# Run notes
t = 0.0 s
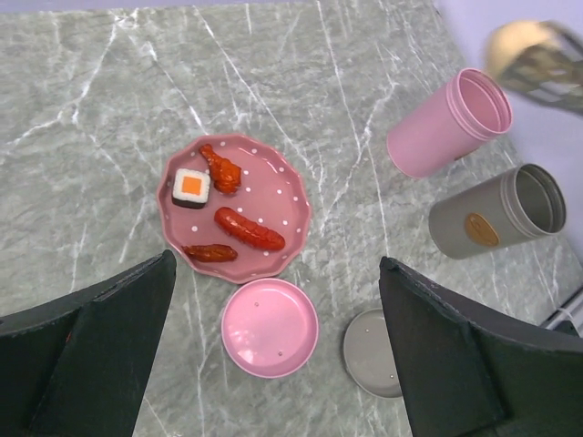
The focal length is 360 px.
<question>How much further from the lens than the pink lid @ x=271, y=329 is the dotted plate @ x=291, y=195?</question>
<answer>6.6 centimetres</answer>
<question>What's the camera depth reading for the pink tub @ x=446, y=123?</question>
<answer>49.9 centimetres</answer>
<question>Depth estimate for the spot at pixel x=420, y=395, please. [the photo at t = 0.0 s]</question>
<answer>10.1 centimetres</answer>
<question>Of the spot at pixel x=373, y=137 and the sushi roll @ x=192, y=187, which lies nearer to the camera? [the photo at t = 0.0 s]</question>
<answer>The sushi roll @ x=192, y=187</answer>
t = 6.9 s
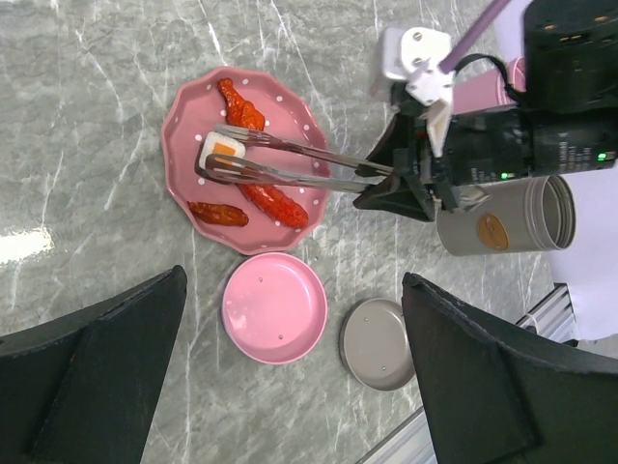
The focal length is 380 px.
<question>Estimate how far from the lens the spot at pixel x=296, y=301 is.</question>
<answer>41.6 centimetres</answer>
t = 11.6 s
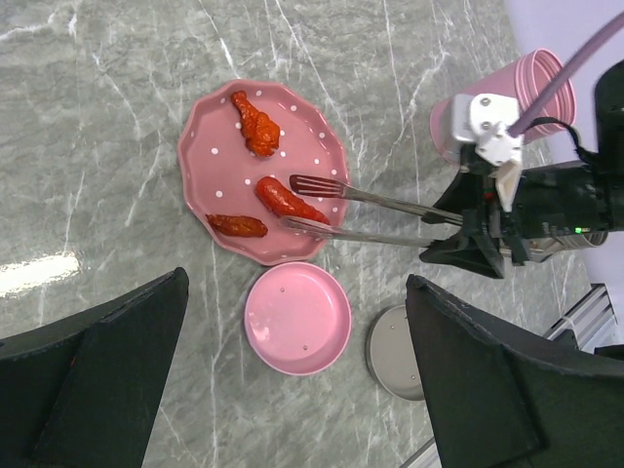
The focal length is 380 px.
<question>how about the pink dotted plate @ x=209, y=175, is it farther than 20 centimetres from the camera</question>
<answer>Yes</answer>
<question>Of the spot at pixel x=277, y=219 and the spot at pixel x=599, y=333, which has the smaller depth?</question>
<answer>The spot at pixel x=277, y=219</answer>
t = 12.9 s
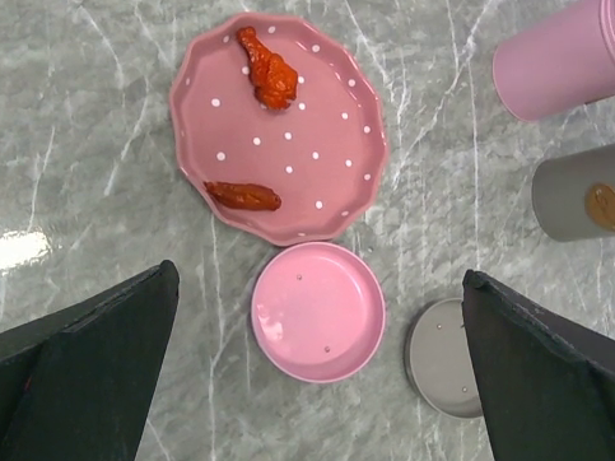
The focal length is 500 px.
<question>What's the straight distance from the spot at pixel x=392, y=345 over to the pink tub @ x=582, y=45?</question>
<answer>35.1 centimetres</answer>
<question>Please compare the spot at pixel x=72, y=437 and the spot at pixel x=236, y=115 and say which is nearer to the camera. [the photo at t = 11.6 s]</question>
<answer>The spot at pixel x=72, y=437</answer>
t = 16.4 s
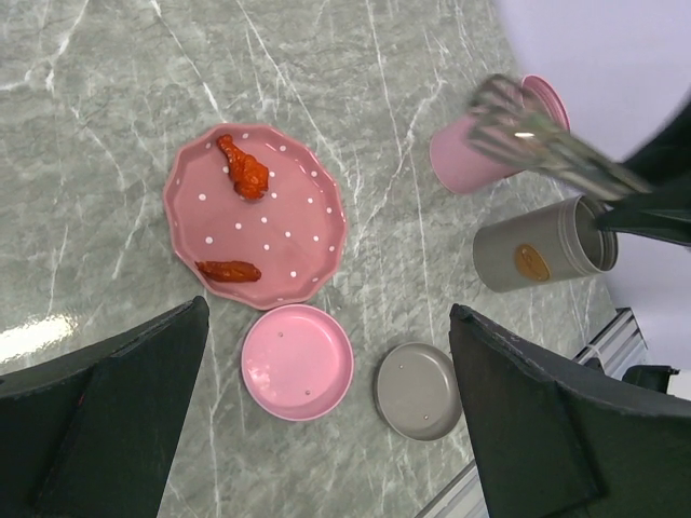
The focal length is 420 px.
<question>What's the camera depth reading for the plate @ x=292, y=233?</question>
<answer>46.0 centimetres</answer>
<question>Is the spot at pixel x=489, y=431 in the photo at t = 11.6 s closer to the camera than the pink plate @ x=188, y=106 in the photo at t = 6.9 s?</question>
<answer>Yes</answer>
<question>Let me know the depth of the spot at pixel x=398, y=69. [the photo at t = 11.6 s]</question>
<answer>55.7 centimetres</answer>
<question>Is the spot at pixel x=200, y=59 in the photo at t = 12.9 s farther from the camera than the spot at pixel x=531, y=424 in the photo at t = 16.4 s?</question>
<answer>Yes</answer>
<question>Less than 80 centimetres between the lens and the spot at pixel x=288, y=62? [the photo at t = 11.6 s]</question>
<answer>Yes</answer>
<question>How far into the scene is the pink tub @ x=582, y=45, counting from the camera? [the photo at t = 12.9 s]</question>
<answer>47.2 centimetres</answer>
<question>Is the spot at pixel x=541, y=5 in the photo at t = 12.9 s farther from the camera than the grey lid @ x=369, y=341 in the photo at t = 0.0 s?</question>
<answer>Yes</answer>
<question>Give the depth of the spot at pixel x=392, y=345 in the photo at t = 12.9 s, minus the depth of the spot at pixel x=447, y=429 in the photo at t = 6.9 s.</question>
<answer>36.5 centimetres</answer>
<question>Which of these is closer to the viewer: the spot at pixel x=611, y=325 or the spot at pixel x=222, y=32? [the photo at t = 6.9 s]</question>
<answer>The spot at pixel x=222, y=32</answer>
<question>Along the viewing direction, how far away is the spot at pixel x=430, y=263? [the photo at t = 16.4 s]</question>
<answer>57.6 centimetres</answer>
